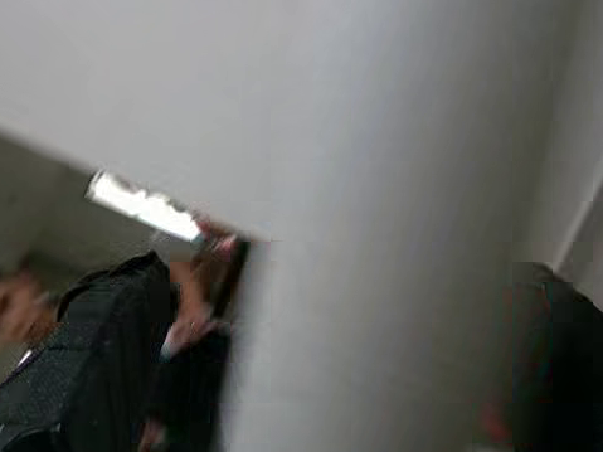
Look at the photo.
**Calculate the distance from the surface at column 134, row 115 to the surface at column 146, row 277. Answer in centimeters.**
83.6 cm

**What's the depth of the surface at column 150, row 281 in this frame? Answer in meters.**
0.094 m

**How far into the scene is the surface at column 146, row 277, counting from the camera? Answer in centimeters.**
9.4 cm

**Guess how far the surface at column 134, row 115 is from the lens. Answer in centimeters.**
86.2 cm

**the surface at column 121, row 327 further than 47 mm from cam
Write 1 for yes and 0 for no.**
1

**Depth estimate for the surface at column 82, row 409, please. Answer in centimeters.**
6.3 cm

